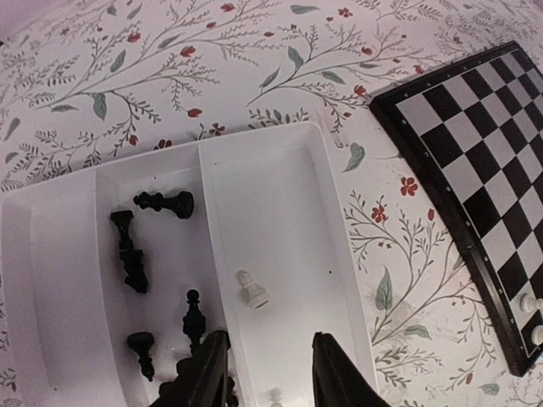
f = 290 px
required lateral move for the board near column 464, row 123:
right
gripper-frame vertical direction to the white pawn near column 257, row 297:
down
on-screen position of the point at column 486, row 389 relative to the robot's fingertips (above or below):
below
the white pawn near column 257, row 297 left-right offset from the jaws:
left by 8 mm
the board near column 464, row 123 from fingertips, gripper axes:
right by 171 mm, up by 57 mm and forward by 156 mm
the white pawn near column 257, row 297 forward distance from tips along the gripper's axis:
80 mm
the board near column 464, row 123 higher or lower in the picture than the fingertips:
higher
